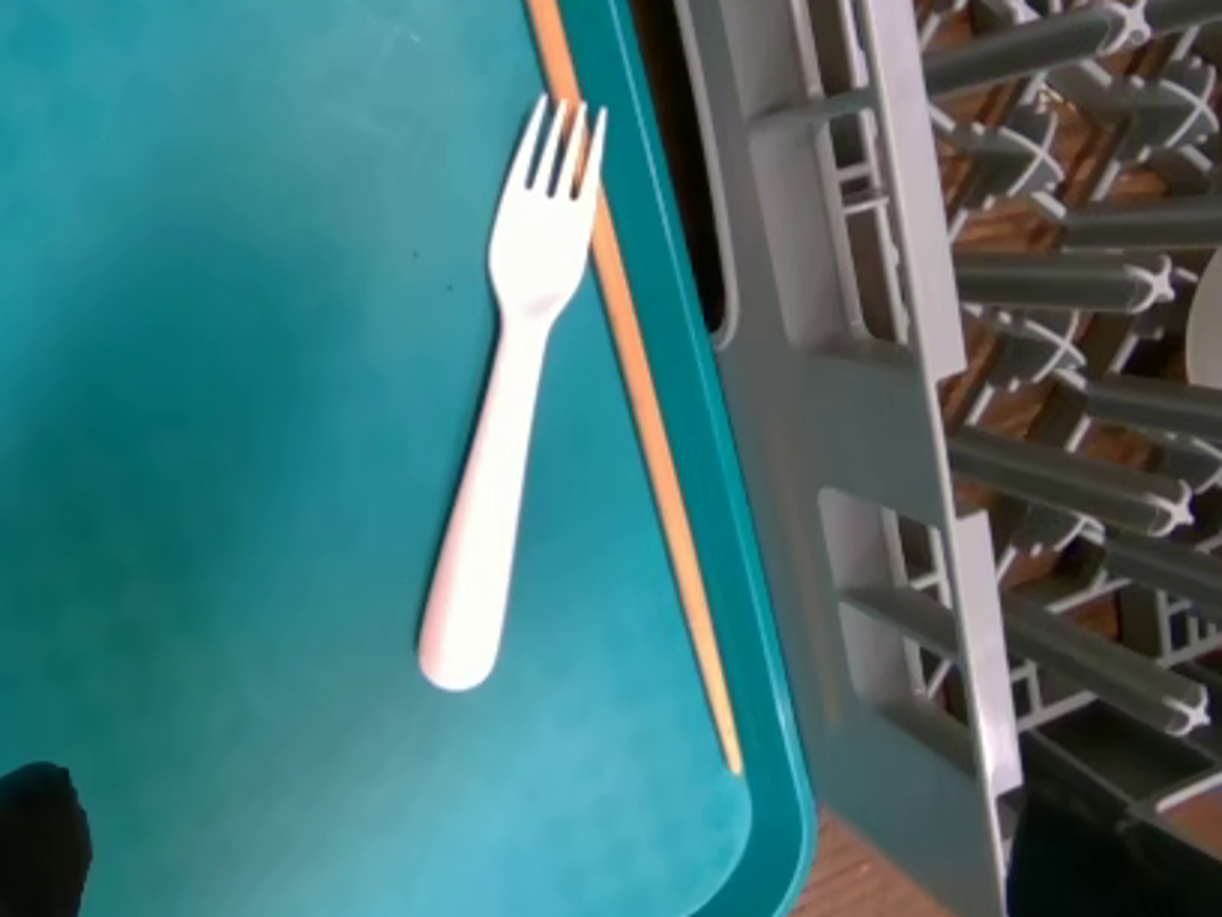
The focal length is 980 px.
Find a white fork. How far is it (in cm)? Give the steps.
Location: (543, 220)
Endpoints: (438, 684), (562, 146)
Size in the image = sqrt((562 - 438)^2 + (684 - 146)^2) = 552 px
Real size ≈ 14.9 cm
Depth = focal length * real size / size in the image = 980 * 14.9 / 552 = 26.5 cm
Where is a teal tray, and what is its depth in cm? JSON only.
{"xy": [46, 187], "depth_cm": 22.9}
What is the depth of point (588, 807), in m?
0.30
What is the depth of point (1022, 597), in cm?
29.7
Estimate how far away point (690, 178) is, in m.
0.26
